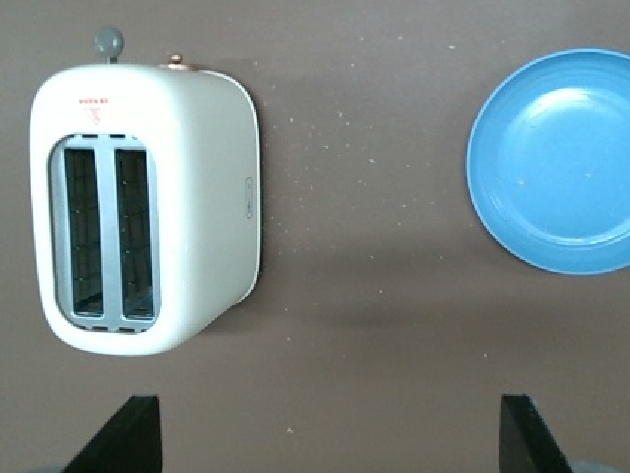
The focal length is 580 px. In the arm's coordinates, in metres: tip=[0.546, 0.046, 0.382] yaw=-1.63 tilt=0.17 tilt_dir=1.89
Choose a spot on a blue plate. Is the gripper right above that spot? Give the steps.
Blue plate: at (583, 153)
Where the gripper would land: (423, 192)
Offset right in the image ≈ 0.145 m
Offset up in the image ≈ 0.037 m
Image right, in the arm's axes = (cos(yaw), sin(yaw)) = (cos(-1.63), sin(-1.63)) = (-0.059, -0.998)
Image up, in the arm's axes = (-sin(yaw), cos(yaw)) = (0.998, -0.059)
Move = offset right × image right + offset up × image up = 0.145 × (-0.059, -0.998) + 0.037 × (0.998, -0.059) = (0.028, -0.147) m
New position = tip + move = (0.546, 0.046) + (0.028, -0.147) = (0.574, -0.101) m
Distance to move = √(0.028² + (-0.147)²) = 0.150 m
Lined up (within 0.02 m)? 0.150 ≥ 0.02, so no
